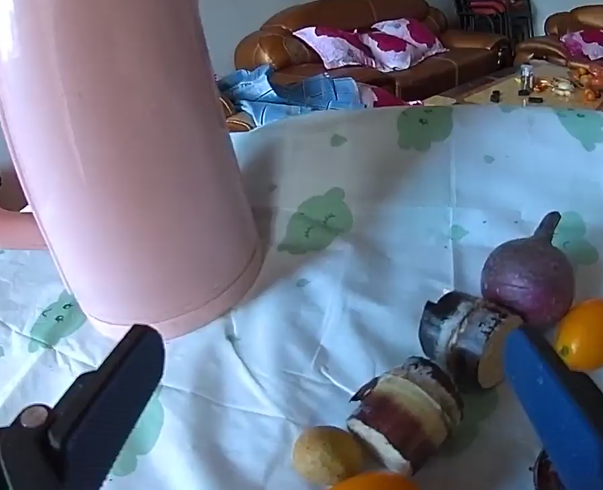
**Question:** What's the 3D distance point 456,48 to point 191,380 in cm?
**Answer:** About 333.7cm.

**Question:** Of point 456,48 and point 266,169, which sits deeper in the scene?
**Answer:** I think point 456,48.

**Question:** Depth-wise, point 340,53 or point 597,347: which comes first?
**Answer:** Pretty sure it's point 597,347.

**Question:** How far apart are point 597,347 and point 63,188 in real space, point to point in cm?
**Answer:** Approximately 27.4cm.

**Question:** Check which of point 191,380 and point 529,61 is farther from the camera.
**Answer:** Looks like point 529,61.

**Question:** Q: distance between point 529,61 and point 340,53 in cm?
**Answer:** Best guess: 158.6cm.

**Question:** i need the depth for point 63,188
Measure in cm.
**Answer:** Close to 18.8cm.

